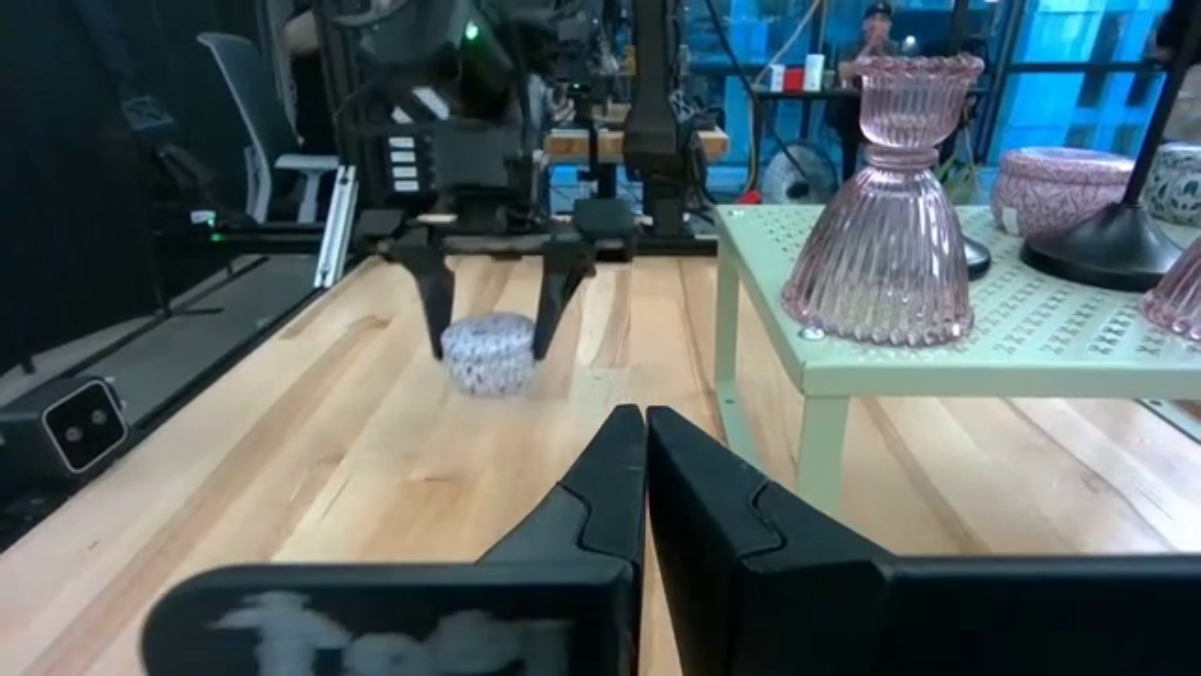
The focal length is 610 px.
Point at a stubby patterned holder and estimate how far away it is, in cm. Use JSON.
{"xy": [490, 338], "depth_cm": 37.6}
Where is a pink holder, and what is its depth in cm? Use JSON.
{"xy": [1170, 301], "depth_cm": 22.0}
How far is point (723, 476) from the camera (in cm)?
7.7
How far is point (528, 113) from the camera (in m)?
0.372
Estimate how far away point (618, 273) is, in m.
0.681
